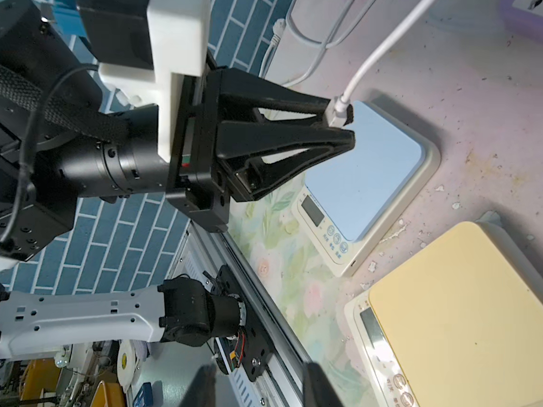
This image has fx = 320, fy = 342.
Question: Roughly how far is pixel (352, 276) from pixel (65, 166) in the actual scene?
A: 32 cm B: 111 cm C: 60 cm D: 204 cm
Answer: A

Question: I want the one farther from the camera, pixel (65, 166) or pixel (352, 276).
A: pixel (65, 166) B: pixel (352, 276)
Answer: B

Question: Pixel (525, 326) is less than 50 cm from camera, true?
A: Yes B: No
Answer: A

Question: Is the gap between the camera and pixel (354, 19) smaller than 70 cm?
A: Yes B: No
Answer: A

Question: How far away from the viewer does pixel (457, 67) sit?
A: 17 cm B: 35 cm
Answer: B

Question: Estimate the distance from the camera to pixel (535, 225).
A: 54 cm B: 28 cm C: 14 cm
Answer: B

